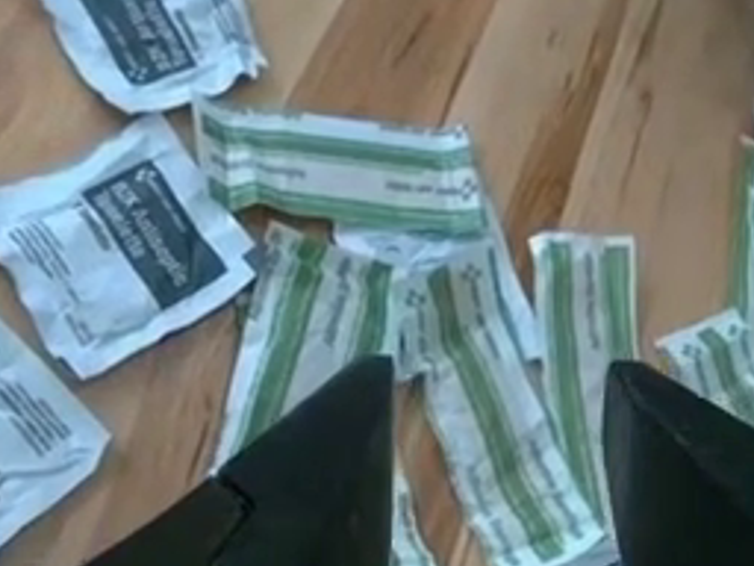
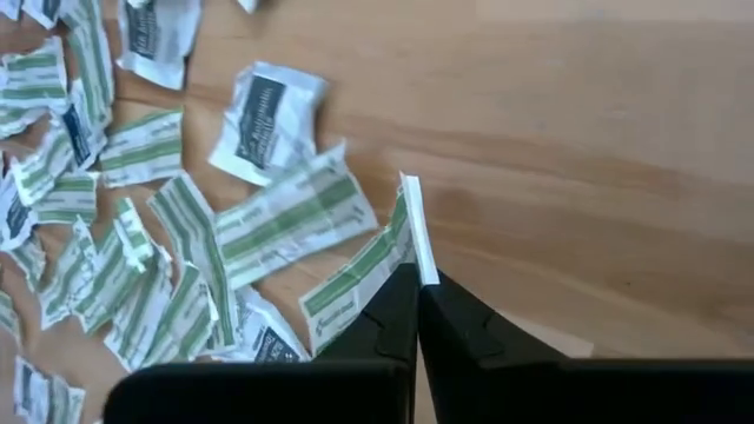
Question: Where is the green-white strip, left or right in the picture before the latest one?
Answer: right

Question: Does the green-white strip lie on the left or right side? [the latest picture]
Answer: left

